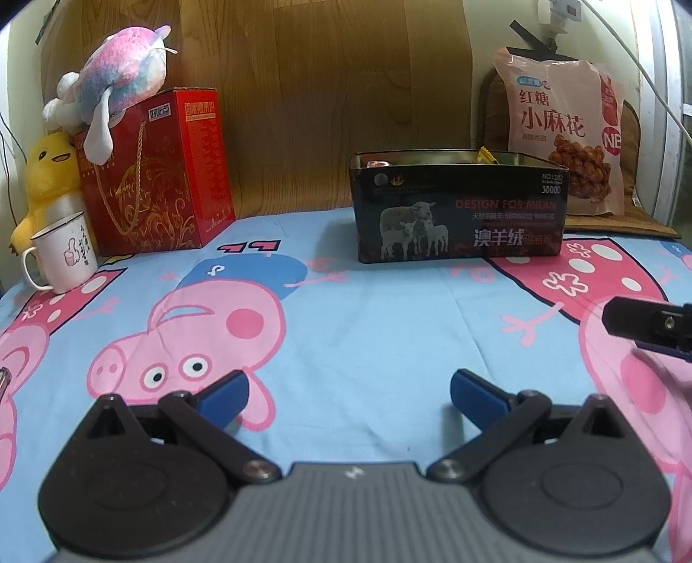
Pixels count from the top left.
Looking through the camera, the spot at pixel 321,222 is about 37 cm away.
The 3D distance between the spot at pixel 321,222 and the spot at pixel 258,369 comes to 24 cm.
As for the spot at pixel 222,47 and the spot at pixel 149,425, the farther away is the spot at pixel 222,47.
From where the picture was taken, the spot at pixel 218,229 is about 38 cm away.
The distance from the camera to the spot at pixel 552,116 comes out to 31 cm.
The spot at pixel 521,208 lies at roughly 24 cm from the camera.
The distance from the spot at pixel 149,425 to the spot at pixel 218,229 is 35 cm.
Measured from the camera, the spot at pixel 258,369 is 18 cm away.
